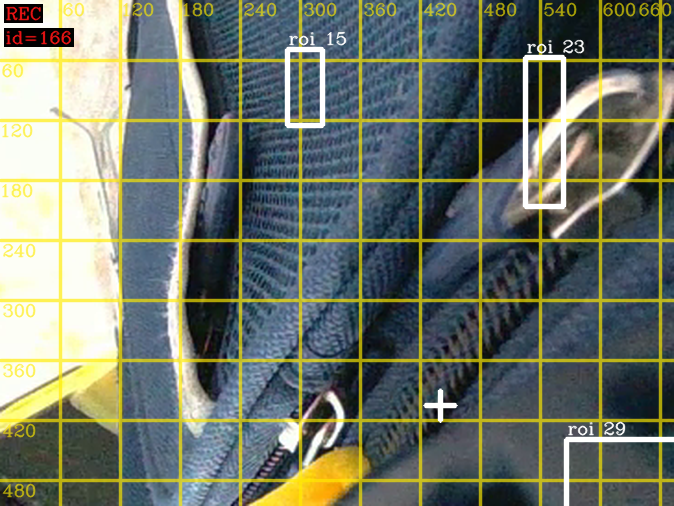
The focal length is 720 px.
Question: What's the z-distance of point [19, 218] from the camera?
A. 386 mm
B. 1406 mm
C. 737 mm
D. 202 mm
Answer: C

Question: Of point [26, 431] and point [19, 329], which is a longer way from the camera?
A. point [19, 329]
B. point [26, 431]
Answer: A

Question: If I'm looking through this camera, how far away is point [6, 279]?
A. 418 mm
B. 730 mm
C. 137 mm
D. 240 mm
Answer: B

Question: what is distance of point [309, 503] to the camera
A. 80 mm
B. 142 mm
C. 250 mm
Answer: A

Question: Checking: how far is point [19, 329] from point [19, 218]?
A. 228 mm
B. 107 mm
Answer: B

